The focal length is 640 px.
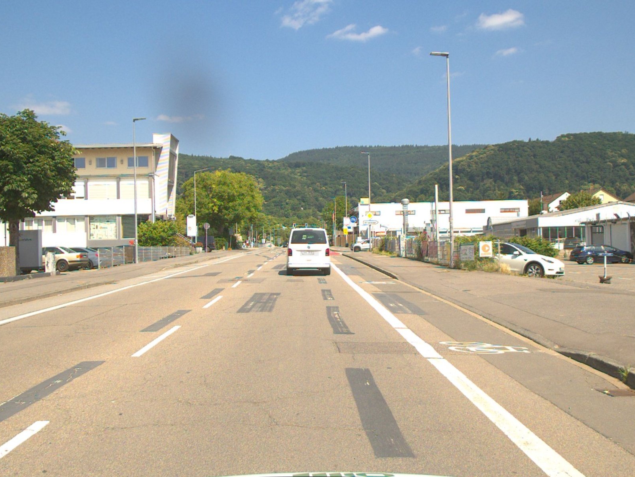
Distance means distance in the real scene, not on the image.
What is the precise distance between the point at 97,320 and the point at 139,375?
18.9 ft

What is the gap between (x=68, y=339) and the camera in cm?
1015

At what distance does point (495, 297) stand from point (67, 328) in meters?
9.94

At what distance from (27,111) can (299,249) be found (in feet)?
41.9

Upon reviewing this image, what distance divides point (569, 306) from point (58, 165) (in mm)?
21659

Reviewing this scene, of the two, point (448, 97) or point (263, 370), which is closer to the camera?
point (263, 370)

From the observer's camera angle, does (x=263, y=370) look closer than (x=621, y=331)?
Yes

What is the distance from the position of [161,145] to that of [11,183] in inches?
1858

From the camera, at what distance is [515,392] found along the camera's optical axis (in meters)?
6.70

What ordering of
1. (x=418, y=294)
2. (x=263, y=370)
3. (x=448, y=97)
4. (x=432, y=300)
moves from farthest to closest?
(x=448, y=97) > (x=418, y=294) > (x=432, y=300) > (x=263, y=370)

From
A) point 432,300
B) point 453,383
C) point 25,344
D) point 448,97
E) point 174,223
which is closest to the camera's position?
point 453,383

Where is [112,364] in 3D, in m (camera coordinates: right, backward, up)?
(-2.54, -7.93, -1.49)

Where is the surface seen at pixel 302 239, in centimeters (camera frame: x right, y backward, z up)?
(-64, -2687, -6)

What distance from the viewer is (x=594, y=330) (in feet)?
33.9

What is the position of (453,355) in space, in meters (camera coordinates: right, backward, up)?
(1.82, -8.65, -1.50)

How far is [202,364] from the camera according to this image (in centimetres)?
790

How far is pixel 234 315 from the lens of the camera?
42.5 ft

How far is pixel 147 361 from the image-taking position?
802cm

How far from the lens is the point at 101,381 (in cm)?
704

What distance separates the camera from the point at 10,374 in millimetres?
7504

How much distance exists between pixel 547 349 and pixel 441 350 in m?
1.70

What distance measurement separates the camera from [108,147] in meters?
68.7

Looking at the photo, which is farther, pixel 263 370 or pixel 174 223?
pixel 174 223
